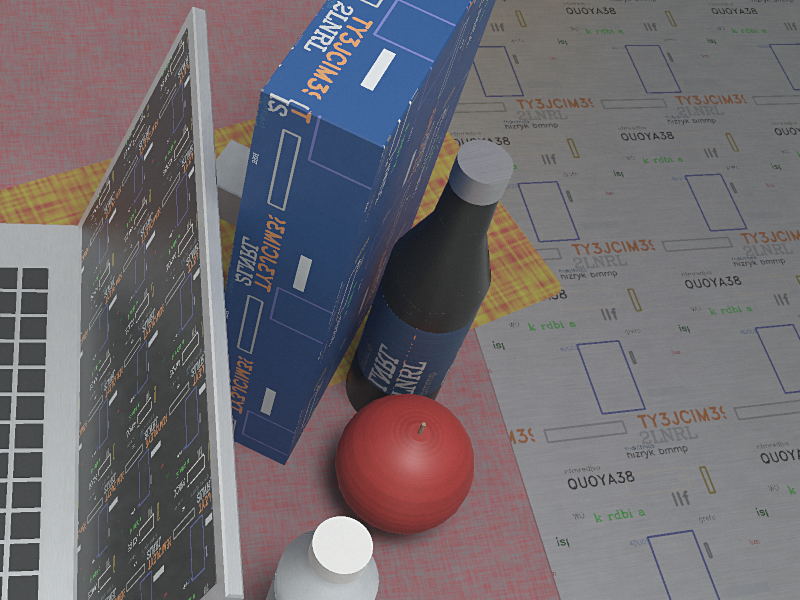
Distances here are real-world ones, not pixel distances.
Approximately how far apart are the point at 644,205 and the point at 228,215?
1499 mm

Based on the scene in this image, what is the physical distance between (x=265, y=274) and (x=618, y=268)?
1577 millimetres

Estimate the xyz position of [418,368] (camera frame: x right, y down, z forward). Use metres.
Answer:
(0.011, 0.041, 0.728)

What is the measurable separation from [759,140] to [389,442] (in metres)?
1.89

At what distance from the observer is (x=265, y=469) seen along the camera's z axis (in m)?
0.75

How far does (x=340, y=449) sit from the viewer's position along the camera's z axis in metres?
0.72

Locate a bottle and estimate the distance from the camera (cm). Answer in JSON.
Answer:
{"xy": [432, 285], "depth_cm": 66.9}

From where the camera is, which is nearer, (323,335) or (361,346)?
(323,335)

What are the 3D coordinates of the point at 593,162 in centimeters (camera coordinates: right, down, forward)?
(36.1, -25.7, 226.3)

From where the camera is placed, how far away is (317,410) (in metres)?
0.78

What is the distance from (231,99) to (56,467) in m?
0.34

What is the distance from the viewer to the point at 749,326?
2117 millimetres

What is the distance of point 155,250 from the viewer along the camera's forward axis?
647 millimetres

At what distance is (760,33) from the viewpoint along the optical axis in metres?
2.60

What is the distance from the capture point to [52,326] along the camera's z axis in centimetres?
76.2

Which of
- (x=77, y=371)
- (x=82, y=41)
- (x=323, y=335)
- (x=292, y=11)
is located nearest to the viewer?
(x=323, y=335)

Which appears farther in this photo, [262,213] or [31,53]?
[31,53]

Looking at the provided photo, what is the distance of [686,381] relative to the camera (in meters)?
2.02
